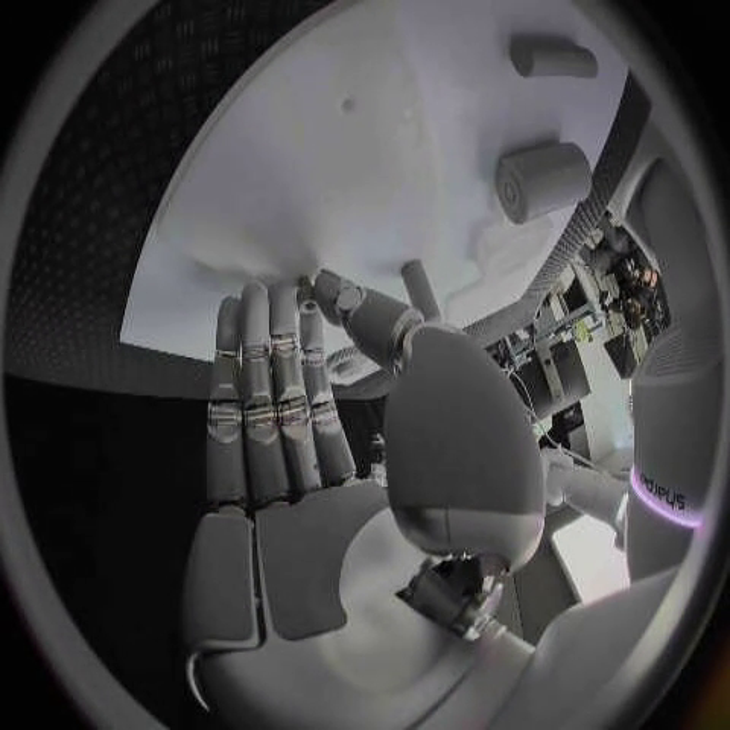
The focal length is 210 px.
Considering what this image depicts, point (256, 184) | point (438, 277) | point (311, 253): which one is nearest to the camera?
point (256, 184)

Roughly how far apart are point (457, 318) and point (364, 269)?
20.2cm

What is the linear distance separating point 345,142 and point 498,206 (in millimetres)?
116

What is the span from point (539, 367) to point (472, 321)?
3.644ft

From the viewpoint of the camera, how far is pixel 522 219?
0.264 ft

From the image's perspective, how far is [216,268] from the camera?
0.288ft

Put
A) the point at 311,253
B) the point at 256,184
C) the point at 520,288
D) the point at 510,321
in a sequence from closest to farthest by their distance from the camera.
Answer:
the point at 256,184 < the point at 311,253 < the point at 520,288 < the point at 510,321

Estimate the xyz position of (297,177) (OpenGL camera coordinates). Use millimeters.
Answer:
(-25, 60, -67)

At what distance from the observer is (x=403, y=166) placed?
77 millimetres

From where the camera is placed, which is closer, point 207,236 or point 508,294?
point 207,236

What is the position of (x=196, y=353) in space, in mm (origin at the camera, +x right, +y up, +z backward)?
(-153, 7, -156)

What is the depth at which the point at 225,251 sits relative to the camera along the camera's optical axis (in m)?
0.08

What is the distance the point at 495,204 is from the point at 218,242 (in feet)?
0.55

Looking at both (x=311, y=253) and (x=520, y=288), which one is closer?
(x=311, y=253)

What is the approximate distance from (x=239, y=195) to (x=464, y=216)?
0.433 ft

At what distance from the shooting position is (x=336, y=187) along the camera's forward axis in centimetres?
7.7

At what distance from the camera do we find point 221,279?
9.6 cm

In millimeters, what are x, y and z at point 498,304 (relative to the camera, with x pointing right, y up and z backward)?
(231, 78, -289)

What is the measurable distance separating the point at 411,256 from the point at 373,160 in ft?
0.23

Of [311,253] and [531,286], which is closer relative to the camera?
[311,253]

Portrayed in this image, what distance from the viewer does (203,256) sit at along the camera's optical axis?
0.08 meters

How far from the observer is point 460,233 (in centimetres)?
12.8

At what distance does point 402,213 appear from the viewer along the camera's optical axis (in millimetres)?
101
